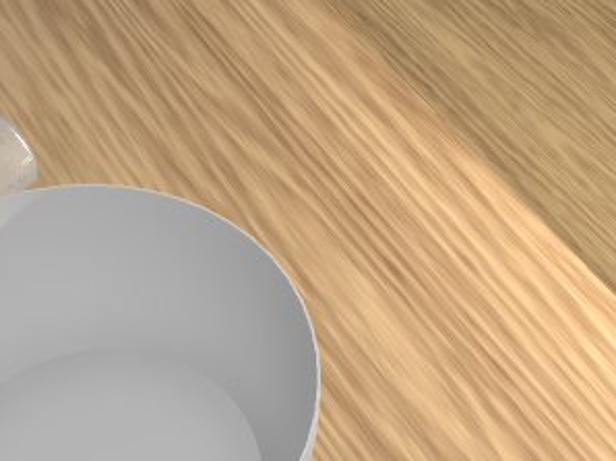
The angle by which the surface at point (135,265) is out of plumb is 15°.
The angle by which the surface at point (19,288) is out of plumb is 17°.
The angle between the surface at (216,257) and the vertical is 8°.
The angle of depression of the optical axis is 50°.
